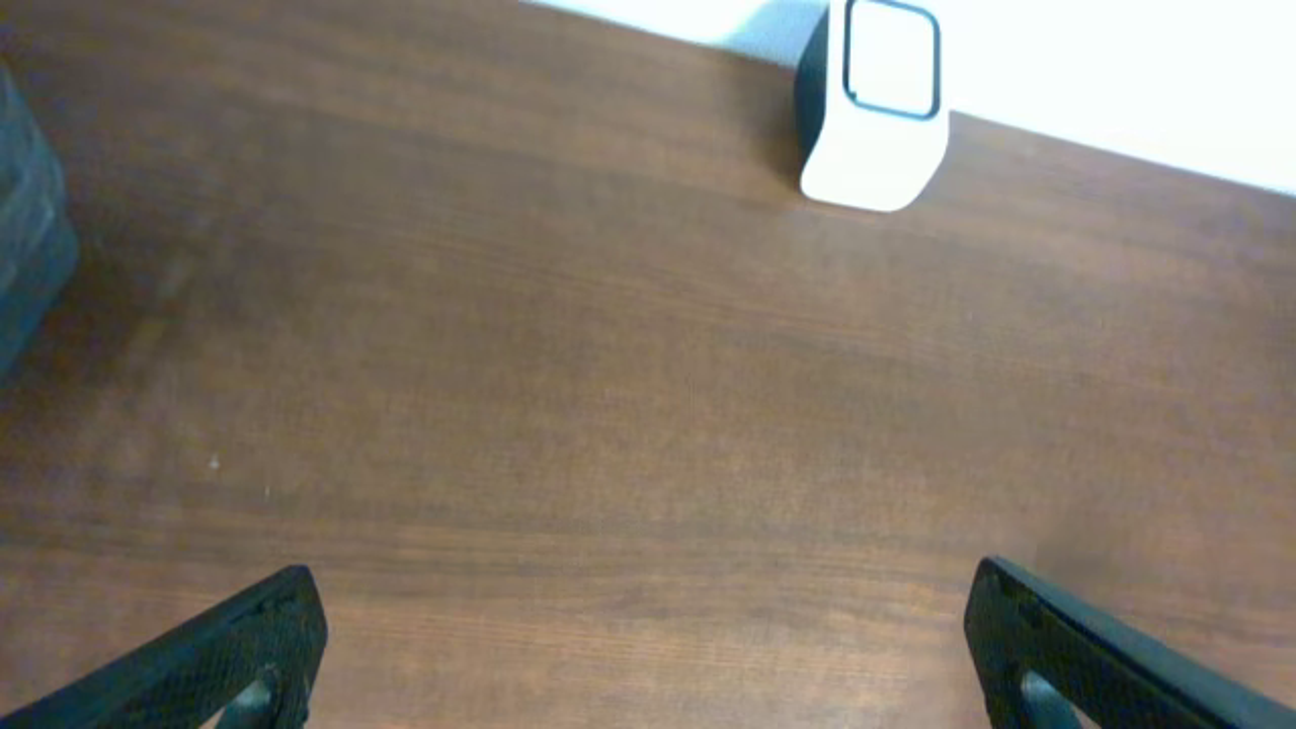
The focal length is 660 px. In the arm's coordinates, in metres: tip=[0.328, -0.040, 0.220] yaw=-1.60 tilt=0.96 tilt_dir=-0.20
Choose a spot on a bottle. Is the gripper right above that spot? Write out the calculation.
Bottle: pixel (37, 239)
Where the gripper would land: (526, 672)
Gap right in the image ≈ -0.230 m
Gap up in the image ≈ 0.163 m
Image right, in the arm's axes = (cos(yaw), sin(yaw)) = (cos(-1.60), sin(-1.60)) = (-0.029, -1.000)
Image up, in the arm's axes = (-sin(yaw), cos(yaw)) = (1.000, -0.029)
Move = gap right * image right + gap up * image up = -0.230 * (-0.029, -1.000) + 0.163 * (1.000, -0.029) = (0.170, 0.225) m
Target = tip + move = (0.328, -0.040) + (0.170, 0.225) = (0.498, 0.185) m
Length of the move = sqrt(0.170^2 + 0.225^2) = 0.282 m
Lined up (within 0.02 m)? 0.282 >= 0.02, so no
